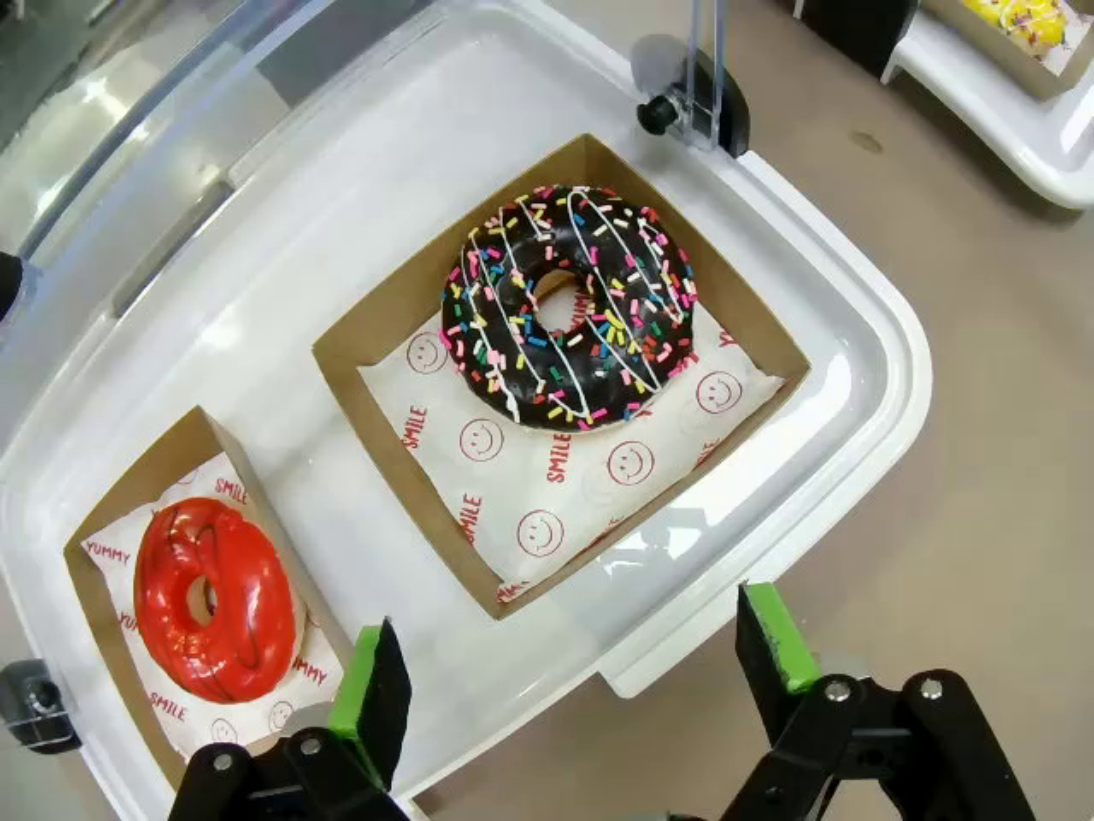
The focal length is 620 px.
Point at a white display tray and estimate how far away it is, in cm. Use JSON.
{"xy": [397, 149], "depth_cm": 27.9}
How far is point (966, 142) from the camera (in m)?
0.240
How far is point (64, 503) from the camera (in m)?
0.281
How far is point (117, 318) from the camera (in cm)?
27.6
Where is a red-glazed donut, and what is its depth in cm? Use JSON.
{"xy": [233, 659], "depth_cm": 21.5}
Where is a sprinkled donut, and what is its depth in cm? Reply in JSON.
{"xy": [583, 377], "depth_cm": 21.1}
